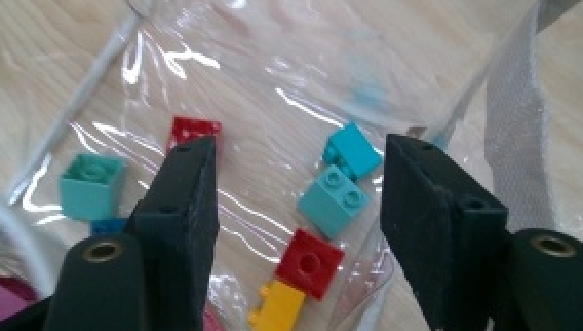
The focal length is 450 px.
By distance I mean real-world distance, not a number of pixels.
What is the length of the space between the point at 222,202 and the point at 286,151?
55 mm

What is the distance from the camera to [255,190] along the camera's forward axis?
0.977ft

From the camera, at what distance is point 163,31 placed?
1.061ft

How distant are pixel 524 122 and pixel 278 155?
0.604 ft

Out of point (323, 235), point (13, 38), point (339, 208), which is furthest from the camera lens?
point (13, 38)

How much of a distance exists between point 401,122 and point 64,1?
0.885ft

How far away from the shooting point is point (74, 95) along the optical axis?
0.303 meters

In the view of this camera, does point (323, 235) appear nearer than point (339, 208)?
No

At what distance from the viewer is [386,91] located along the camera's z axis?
323mm

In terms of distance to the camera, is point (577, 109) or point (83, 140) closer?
point (83, 140)

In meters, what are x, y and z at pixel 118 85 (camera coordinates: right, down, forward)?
(-0.125, -0.058, 0.311)

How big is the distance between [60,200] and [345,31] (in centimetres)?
23.0

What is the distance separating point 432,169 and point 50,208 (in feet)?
0.897

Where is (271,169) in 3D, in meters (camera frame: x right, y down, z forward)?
(-0.014, 0.002, 0.302)

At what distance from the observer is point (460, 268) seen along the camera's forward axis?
0.249 ft

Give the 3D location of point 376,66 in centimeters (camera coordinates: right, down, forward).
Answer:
(6.2, -7.3, 32.7)

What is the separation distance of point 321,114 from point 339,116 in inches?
0.51

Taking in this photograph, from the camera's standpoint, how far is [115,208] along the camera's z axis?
0.280 metres

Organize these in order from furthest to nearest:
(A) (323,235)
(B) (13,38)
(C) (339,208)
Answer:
1. (B) (13,38)
2. (A) (323,235)
3. (C) (339,208)

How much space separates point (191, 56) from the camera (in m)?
0.320

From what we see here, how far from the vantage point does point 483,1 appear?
347 millimetres

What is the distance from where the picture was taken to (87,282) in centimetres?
6.1
